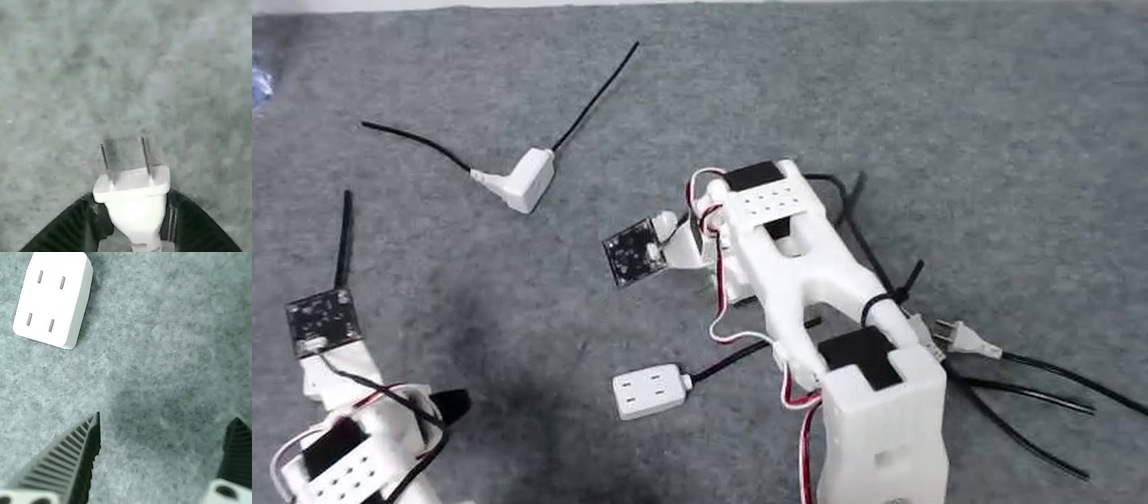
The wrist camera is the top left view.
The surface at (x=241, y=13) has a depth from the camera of 3.9 inches.
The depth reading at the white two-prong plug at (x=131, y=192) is 4.3 inches.
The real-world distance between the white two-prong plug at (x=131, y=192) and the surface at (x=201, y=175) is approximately 1.2 inches.
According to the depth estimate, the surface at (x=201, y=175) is 4.8 inches from the camera.
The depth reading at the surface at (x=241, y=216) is 5.2 inches.
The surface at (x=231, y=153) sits 4.7 inches from the camera.
